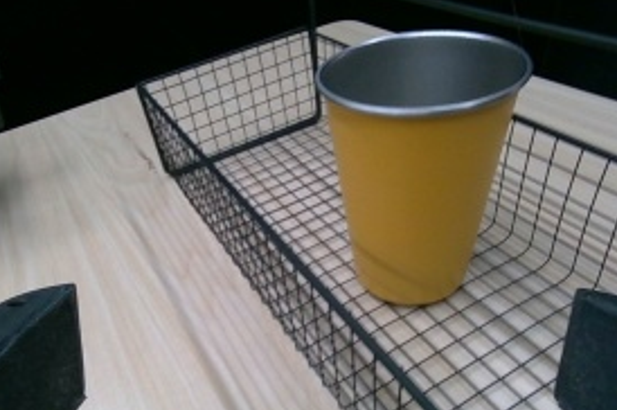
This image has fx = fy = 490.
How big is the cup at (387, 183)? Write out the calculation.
True size ≈ 12.2 cm
Endpoints: (358, 273), (438, 31)
Apparent size = √((438 − 358)² + (273 − 31)²) = 255 px
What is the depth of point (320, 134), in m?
0.413
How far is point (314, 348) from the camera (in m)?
0.247
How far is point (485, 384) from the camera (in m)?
0.215
